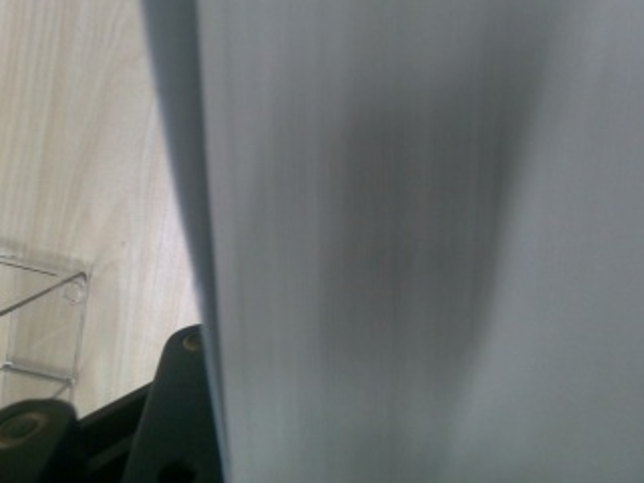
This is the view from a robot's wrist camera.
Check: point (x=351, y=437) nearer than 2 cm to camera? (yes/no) no
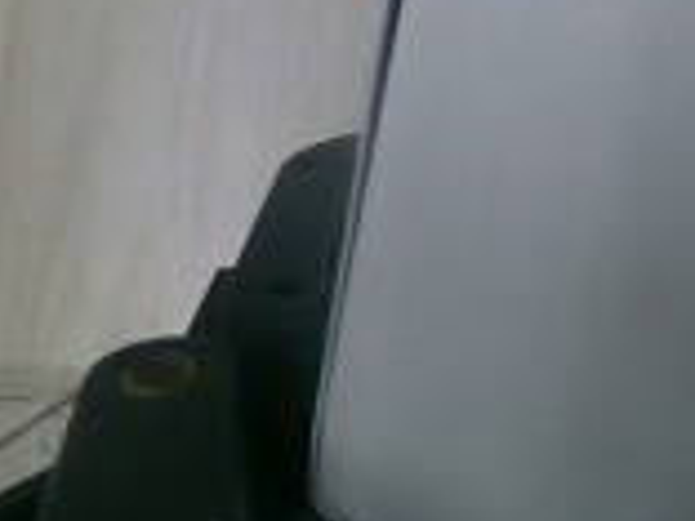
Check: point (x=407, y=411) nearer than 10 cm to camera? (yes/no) yes
